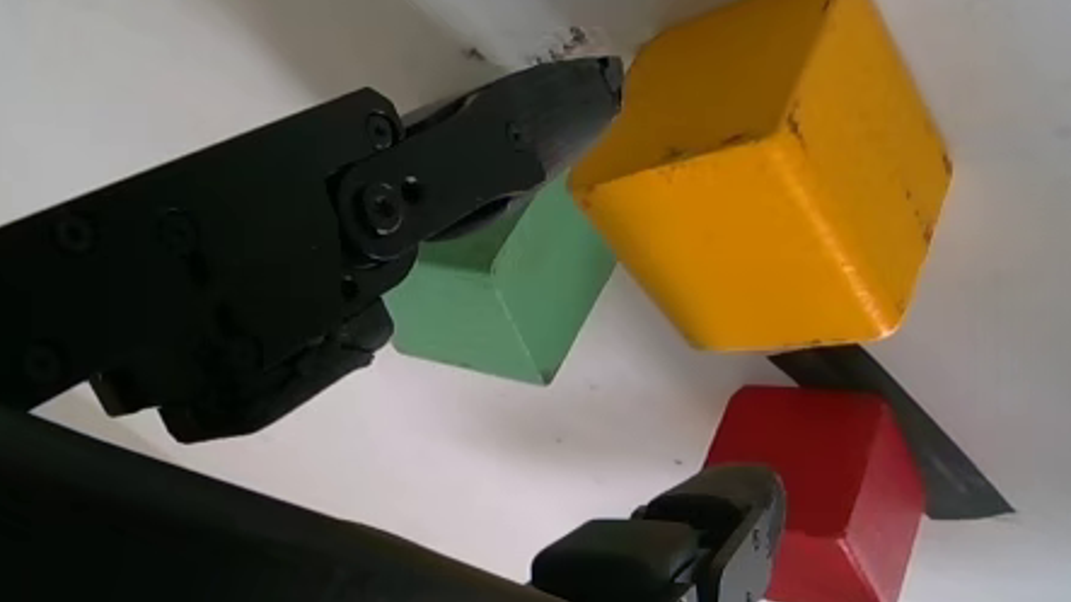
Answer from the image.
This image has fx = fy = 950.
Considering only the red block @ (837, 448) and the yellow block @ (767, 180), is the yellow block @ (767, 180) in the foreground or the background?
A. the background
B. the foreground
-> B. the foreground
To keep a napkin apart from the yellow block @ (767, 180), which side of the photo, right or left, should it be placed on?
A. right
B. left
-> B. left
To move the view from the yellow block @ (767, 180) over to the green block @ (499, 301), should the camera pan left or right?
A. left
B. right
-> A. left
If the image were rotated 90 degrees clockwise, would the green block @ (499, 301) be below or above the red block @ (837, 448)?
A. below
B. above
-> B. above
